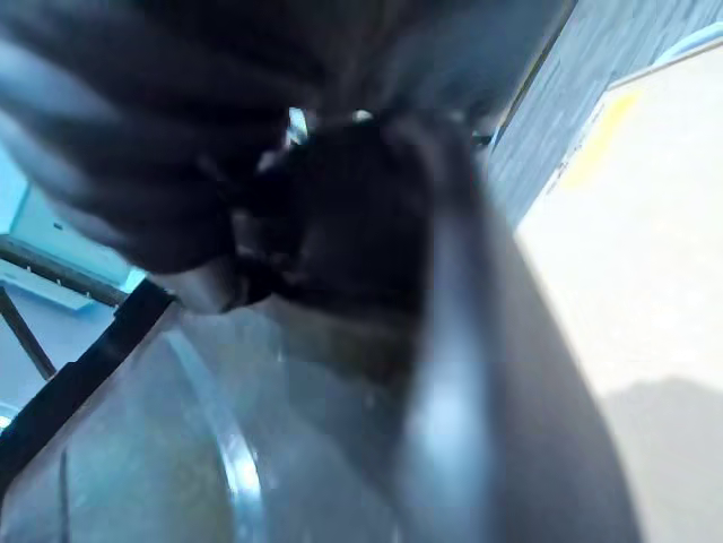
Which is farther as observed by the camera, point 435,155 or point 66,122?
point 435,155

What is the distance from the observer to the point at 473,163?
9.9 cm

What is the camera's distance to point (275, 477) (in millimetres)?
110

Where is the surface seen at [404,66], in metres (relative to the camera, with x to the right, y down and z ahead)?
(0.013, -0.046, 0.074)

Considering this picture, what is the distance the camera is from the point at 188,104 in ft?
0.172

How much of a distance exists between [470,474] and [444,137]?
0.273ft

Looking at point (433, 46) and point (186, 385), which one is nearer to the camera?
point (433, 46)

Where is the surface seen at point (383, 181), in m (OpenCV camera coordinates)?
(0.011, -0.029, 0.096)

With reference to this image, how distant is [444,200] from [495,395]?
0.055 metres

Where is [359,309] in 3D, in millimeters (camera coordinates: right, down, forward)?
(4, 6, 103)

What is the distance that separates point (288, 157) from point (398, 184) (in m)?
0.030

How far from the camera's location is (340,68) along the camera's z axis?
67 millimetres

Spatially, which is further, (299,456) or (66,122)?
(299,456)

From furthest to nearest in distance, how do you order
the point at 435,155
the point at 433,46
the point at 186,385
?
the point at 186,385 > the point at 435,155 > the point at 433,46

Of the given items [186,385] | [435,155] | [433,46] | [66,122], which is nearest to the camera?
[66,122]

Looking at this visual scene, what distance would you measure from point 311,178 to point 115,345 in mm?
147

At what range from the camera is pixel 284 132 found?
71mm

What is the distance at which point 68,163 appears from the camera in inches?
2.14

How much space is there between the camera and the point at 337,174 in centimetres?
9.4

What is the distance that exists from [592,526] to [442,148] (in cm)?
12.4

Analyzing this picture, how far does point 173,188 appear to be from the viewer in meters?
0.061

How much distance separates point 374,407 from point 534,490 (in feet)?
0.153

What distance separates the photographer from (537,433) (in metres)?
0.108
